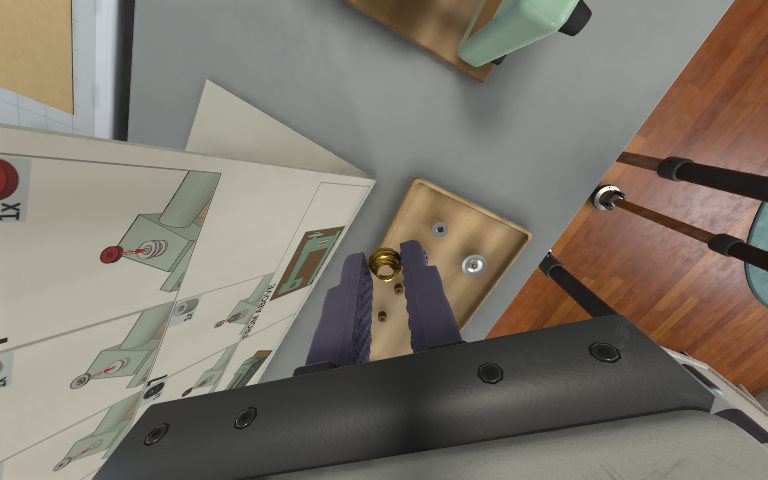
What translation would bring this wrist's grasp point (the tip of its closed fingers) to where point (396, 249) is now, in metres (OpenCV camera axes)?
(0.014, -0.001, 0.203)

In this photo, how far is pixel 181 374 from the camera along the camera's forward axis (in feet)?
0.852

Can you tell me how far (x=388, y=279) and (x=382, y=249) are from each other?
16mm

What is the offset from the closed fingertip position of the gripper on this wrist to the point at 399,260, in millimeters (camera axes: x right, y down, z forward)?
(7, -2, -5)

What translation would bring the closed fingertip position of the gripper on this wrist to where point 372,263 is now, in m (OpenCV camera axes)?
(-0.007, 0.000, -0.005)

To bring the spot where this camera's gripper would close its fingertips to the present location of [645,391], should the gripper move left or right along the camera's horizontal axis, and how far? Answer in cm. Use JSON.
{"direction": "right", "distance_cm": 4.0}

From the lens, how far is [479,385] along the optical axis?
0.053 meters

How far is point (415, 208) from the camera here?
0.334 meters

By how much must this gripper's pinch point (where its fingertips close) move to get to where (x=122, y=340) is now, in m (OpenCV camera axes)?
(-0.165, 0.051, 0.028)

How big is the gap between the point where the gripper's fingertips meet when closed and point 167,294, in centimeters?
14.6

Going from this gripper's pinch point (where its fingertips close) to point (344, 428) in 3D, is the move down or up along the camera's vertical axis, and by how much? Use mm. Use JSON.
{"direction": "down", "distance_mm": 22}

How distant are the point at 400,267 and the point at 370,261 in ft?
0.052

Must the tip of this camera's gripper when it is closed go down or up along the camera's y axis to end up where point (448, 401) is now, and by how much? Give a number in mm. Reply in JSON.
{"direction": "down", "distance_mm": 17}

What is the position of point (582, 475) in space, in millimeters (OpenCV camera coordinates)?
(26, 31, 37)

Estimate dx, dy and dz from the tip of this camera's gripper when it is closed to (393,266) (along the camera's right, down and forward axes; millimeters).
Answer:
(4, 1, -11)

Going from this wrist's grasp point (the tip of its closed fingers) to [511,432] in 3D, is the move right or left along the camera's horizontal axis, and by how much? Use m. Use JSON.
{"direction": "right", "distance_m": 0.019}

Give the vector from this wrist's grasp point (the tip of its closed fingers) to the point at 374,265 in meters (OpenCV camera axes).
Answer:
(-0.006, 0.001, -0.007)

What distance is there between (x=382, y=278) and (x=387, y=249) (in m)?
0.015

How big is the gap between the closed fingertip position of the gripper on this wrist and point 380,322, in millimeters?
271

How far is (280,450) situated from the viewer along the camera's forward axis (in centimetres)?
5.1
